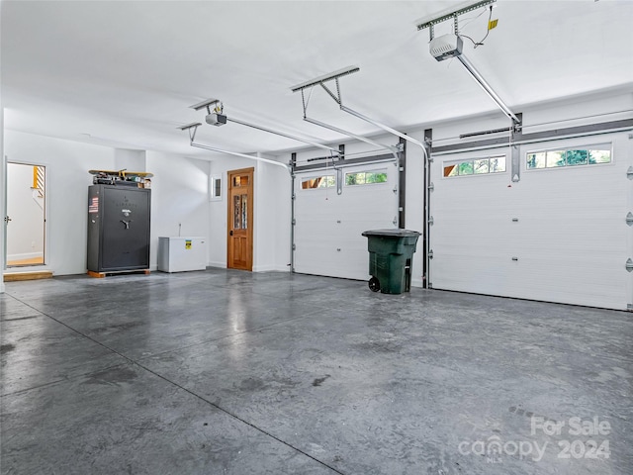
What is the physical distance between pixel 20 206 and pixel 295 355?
9.74m

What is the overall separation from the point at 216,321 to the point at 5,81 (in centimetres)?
401

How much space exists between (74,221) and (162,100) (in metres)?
4.10

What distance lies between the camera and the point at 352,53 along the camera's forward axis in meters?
3.65

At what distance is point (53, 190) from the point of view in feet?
23.6

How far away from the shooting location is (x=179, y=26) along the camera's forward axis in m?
3.18

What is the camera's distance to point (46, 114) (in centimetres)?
570

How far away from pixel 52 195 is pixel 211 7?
6239 mm

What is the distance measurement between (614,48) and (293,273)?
646 cm

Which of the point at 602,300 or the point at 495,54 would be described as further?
the point at 602,300

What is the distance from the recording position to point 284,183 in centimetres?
859

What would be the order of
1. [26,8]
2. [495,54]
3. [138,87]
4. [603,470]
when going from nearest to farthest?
[603,470], [26,8], [495,54], [138,87]

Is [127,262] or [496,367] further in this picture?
[127,262]

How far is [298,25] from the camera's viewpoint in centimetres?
314

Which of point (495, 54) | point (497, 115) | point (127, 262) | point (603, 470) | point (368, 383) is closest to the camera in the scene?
point (603, 470)

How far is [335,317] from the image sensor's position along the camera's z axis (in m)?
4.21

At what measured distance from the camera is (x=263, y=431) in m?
1.81

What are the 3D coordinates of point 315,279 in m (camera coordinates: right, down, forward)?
(-0.03, 0.86, 7.34)

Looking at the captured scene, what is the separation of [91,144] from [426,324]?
25.4 ft

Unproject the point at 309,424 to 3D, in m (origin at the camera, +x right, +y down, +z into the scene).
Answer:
(-0.04, 0.99, 1.89)

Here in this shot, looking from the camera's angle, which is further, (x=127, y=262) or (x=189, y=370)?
(x=127, y=262)

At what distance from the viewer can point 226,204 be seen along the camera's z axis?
9.22 meters

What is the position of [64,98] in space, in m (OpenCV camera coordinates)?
(-3.53, -1.95, 5.01)
